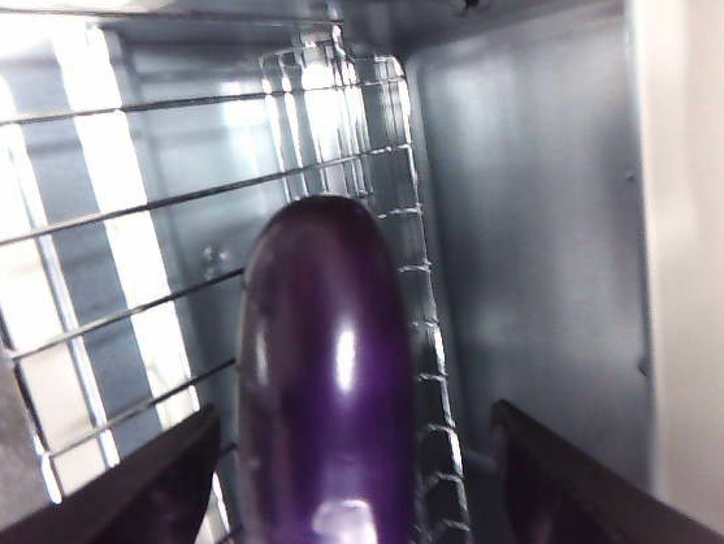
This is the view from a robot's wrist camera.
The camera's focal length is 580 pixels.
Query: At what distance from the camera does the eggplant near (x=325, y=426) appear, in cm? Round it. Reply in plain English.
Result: The eggplant near (x=325, y=426) sits 11 cm from the camera.
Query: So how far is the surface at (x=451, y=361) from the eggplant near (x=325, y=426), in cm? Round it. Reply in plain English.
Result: Measured point to point, the surface at (x=451, y=361) and the eggplant near (x=325, y=426) are 22 cm apart.
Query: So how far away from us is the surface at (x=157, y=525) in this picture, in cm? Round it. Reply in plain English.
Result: The camera is separated from the surface at (x=157, y=525) by 9 cm.
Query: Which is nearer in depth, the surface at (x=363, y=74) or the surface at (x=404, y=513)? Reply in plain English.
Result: Weighing the surface at (x=363, y=74) against the surface at (x=404, y=513) for camera distance, the nearer is the surface at (x=404, y=513).
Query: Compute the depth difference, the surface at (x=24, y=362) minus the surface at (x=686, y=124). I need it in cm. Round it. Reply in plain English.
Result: Subtracting the depth of the surface at (x=686, y=124) from that of the surface at (x=24, y=362) gives 10 cm.
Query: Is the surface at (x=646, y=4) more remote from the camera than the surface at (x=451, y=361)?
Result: no
